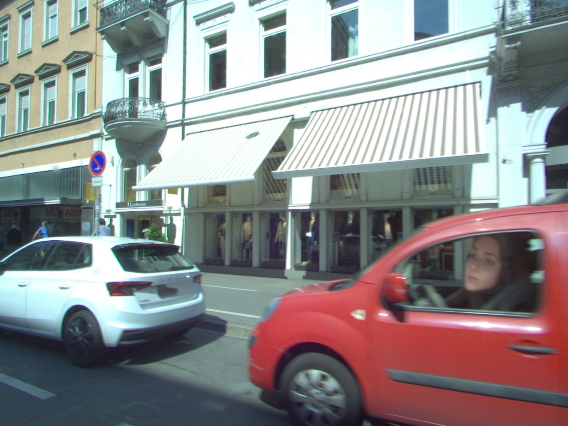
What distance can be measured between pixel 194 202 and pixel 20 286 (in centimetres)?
868

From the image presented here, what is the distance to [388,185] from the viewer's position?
9811 mm

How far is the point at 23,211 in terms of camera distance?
18167 mm

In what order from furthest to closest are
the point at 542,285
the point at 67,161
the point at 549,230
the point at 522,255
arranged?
1. the point at 67,161
2. the point at 522,255
3. the point at 542,285
4. the point at 549,230

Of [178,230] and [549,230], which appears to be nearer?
[549,230]

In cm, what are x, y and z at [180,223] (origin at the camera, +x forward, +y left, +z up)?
(1317, 396, -38)

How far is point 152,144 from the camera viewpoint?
45.8 ft

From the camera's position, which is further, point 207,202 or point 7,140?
point 7,140

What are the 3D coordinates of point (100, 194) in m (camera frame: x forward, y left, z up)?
(15.44, 8.28, 0.81)

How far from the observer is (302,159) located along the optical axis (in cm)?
858

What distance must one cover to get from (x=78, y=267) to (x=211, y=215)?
915 centimetres

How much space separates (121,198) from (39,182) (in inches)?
235

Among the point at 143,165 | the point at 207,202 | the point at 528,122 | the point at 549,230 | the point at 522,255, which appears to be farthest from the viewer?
the point at 143,165

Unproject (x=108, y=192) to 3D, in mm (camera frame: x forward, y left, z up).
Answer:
(15199, 7797, 850)

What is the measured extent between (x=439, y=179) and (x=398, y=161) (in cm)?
337

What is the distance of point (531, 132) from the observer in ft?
27.4

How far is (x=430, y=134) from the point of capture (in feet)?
25.2

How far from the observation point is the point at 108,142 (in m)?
15.3

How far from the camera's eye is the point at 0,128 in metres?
20.4

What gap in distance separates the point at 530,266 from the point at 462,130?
16.9ft

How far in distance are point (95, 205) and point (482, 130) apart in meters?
15.1

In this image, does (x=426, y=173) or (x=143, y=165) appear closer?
(x=426, y=173)

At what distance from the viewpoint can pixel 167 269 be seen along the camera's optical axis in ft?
14.1
